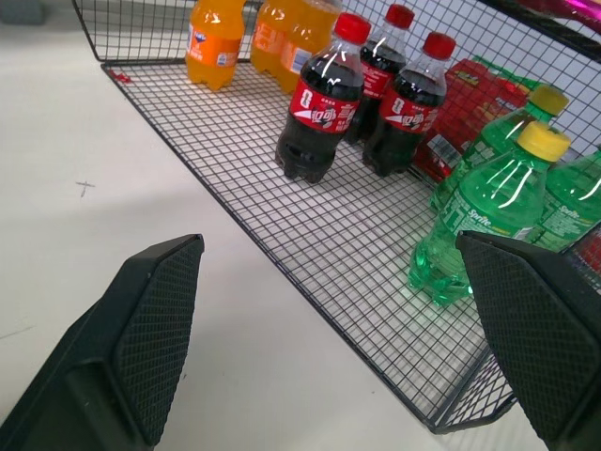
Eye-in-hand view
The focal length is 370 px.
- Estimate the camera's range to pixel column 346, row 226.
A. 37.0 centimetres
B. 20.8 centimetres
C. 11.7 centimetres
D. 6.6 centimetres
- A
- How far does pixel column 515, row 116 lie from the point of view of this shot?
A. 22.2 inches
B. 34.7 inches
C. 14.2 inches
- C
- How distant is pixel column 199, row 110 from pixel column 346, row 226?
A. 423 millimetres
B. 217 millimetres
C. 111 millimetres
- B
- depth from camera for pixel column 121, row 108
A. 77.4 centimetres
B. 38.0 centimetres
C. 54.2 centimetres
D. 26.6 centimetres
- B
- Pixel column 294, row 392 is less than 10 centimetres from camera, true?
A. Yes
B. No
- B
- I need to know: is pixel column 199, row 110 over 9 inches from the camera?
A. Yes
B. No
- A
